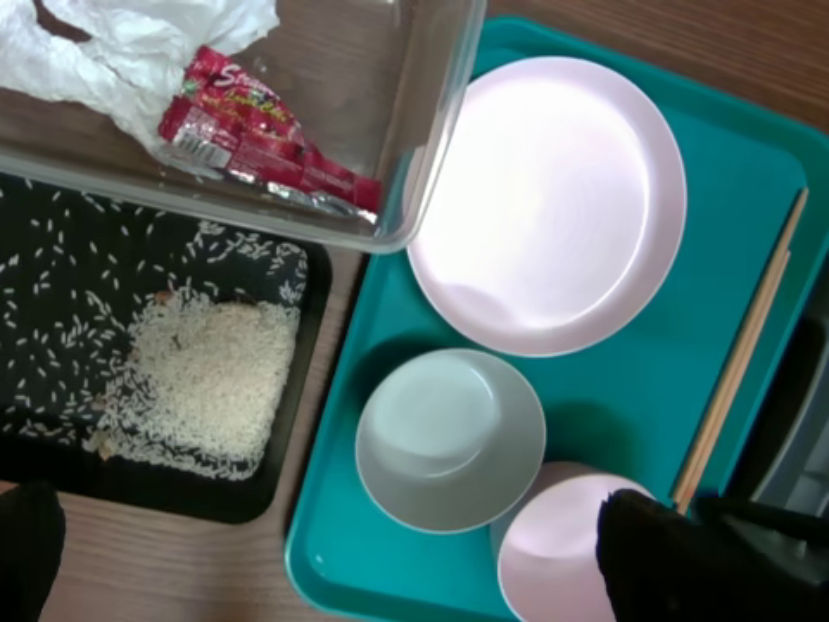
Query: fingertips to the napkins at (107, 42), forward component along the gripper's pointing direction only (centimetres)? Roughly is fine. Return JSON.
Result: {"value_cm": 26}
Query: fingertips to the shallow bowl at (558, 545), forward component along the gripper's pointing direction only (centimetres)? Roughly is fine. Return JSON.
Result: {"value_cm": 21}
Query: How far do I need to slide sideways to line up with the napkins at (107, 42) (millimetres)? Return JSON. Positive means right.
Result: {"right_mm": -119}
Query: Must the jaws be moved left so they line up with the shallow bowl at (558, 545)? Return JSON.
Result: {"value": false}
